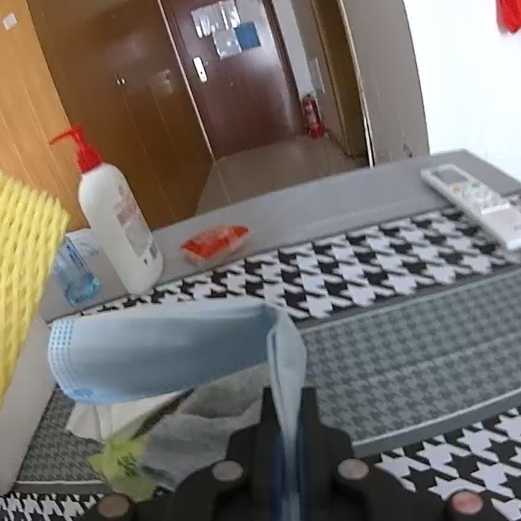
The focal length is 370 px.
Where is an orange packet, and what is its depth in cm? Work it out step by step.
Location: (215, 242)
Edges: (186, 255), (247, 227)
Apparent size = √((247 - 186)² + (255 - 227)²) = 67 px
Actual size ≈ 7.6 cm
Depth = focal length × actual size / apparent size = 370 × 7.6 / 67 = 42.0 cm
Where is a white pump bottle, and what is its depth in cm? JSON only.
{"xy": [117, 224], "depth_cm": 34.4}
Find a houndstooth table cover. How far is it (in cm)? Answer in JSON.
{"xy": [497, 448], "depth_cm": 16.7}
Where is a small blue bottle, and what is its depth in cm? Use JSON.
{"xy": [75, 270], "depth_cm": 40.8}
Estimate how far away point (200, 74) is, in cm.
309.2
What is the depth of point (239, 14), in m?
2.745
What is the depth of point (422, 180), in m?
0.434
